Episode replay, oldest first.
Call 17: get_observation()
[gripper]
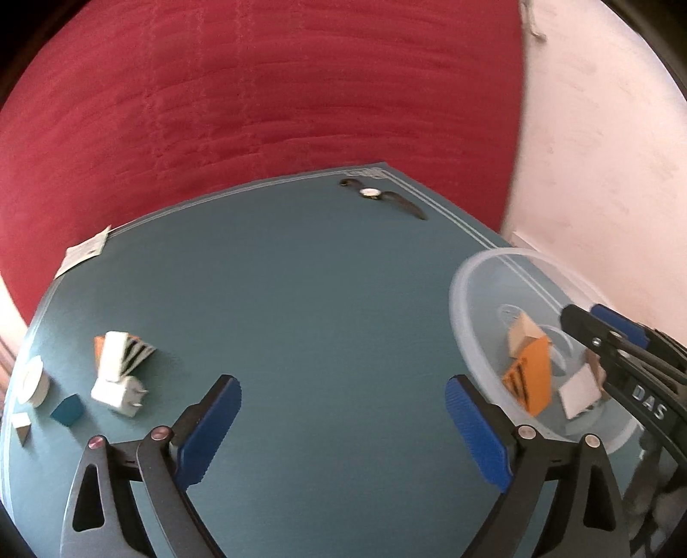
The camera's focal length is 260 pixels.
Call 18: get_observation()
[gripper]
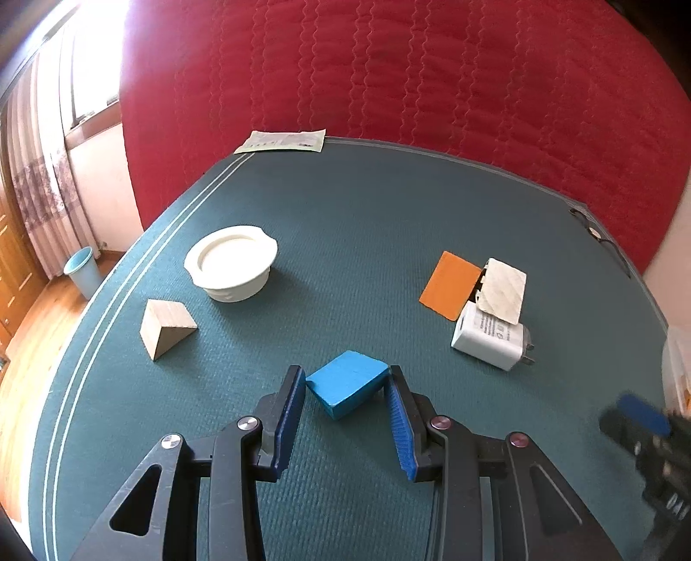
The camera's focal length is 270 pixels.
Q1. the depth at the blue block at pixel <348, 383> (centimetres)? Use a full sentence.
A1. The blue block at pixel <348, 383> sits 11.1 centimeters from the camera.

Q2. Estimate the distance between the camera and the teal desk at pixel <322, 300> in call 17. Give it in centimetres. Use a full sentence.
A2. The teal desk at pixel <322, 300> in call 17 is at a depth of 23.5 centimeters.

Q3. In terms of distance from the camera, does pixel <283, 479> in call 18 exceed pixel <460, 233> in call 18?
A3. Nope.

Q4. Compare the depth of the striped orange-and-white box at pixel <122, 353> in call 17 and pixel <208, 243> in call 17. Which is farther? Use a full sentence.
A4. Of the striped orange-and-white box at pixel <122, 353> in call 17 and pixel <208, 243> in call 17, the camera is farther from pixel <208, 243> in call 17.

